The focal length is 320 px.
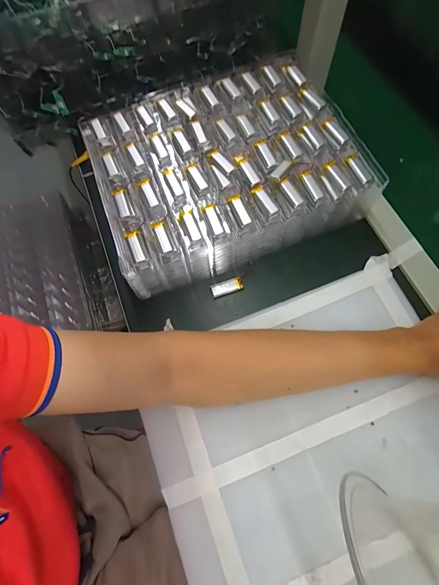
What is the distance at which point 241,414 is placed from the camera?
34.7 cm

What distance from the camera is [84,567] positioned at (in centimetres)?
38.4

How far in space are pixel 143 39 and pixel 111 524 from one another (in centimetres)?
65.5

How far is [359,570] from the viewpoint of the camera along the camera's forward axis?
199mm

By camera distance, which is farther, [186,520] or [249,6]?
[249,6]

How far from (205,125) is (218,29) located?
0.526ft

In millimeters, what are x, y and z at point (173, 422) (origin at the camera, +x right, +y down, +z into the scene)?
(-50, 140, 344)

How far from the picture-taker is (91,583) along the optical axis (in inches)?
14.77

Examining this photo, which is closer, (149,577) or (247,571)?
(247,571)

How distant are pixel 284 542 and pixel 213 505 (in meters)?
0.076

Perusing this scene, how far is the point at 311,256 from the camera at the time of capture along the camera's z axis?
0.413 m

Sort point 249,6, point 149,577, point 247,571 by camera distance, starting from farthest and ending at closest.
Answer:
point 249,6
point 149,577
point 247,571

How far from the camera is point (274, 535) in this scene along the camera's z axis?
0.311 metres

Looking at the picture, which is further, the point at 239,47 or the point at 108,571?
the point at 239,47

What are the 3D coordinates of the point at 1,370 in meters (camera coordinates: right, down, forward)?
(-0.145, 0.052, 0.213)

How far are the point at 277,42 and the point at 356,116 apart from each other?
2.204ft

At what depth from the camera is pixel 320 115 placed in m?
0.413

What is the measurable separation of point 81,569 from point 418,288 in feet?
1.777

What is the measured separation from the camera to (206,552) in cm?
30.8

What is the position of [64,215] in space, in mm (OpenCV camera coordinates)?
(-332, -165, 687)

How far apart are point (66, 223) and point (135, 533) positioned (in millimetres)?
566

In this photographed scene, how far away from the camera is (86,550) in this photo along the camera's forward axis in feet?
1.295

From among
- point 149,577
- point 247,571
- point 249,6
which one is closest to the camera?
point 247,571
